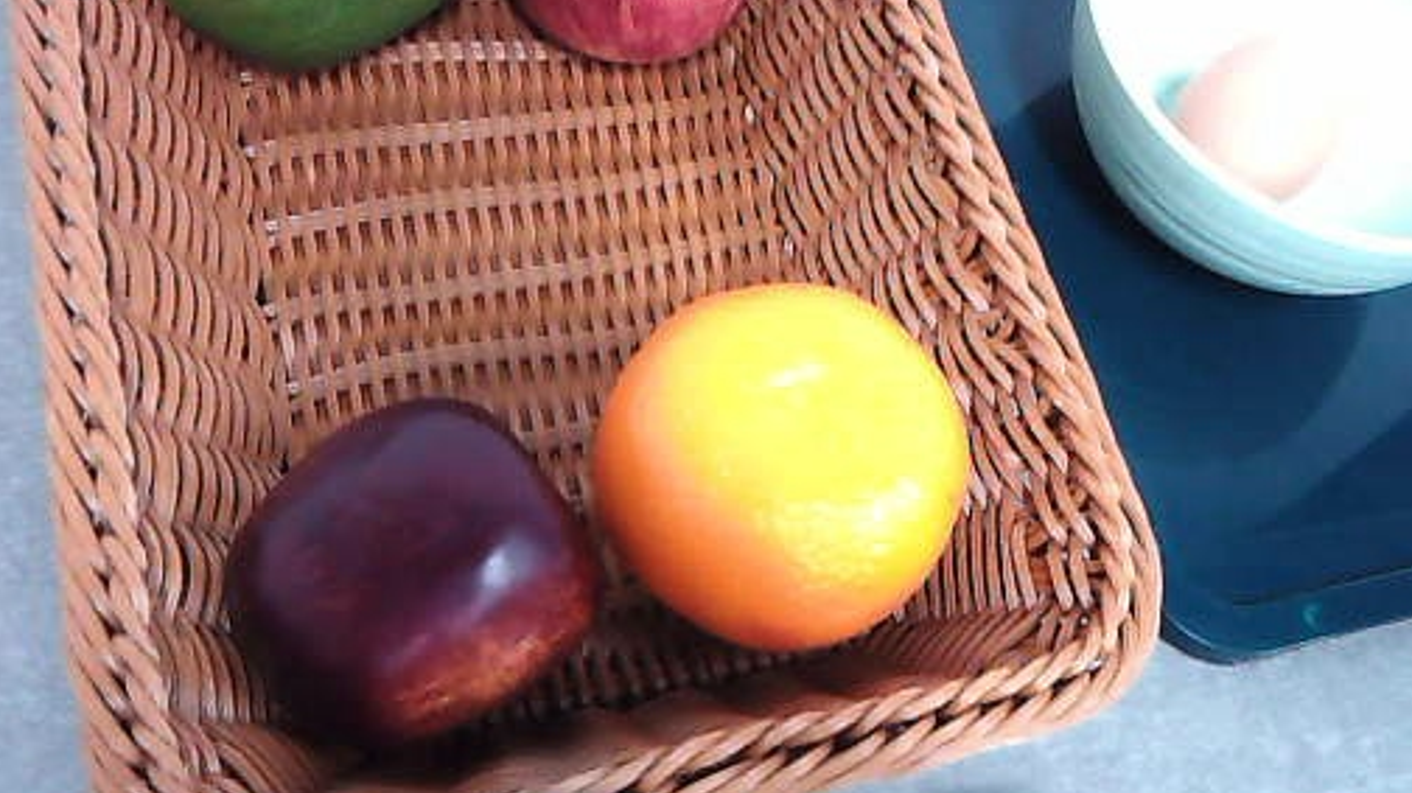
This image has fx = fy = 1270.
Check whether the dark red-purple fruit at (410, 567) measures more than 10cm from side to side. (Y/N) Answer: N
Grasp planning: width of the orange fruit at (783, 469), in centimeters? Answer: Roughly 7.4cm
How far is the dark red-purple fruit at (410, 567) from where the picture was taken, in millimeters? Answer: Roughly 219mm
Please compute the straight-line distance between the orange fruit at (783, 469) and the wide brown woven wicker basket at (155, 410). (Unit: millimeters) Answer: Roughly 117mm
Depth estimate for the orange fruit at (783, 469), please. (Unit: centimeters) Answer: Roughly 23.9cm
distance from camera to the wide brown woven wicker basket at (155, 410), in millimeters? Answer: Roughly 238mm
